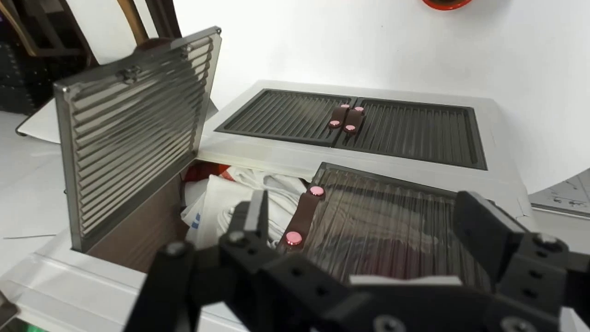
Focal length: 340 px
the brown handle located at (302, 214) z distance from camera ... 35.9cm
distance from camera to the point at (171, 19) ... 109.9cm
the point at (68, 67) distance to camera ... 135.9cm
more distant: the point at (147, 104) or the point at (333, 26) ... the point at (333, 26)
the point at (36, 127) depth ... 116.2cm
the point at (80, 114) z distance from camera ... 24.0cm
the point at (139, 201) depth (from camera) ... 39.6cm
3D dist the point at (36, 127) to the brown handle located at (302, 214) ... 121.6cm
